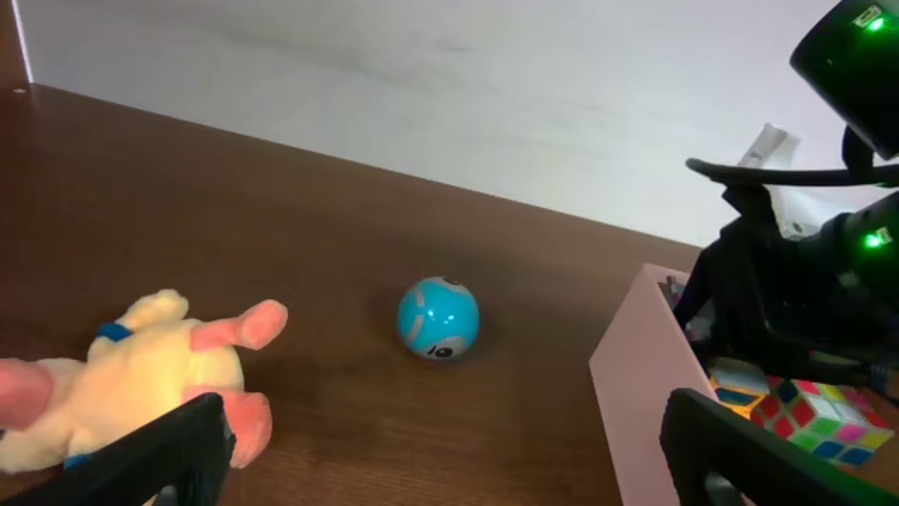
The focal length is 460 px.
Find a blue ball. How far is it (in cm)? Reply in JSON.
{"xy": [438, 321], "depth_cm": 31.0}
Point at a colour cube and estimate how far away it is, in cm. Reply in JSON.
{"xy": [819, 415], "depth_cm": 30.0}
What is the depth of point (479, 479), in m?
0.269
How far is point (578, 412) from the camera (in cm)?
33.2
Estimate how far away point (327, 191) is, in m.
0.523
